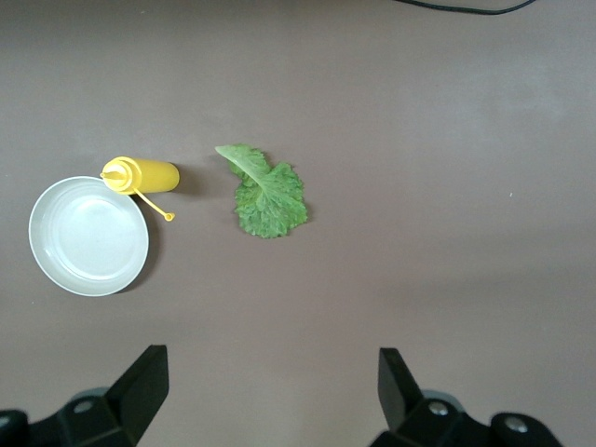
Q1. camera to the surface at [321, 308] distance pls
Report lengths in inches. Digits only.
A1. 23.9

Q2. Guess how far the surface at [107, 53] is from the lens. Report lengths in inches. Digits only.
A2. 22.2

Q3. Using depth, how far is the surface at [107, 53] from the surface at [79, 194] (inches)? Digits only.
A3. 9.0

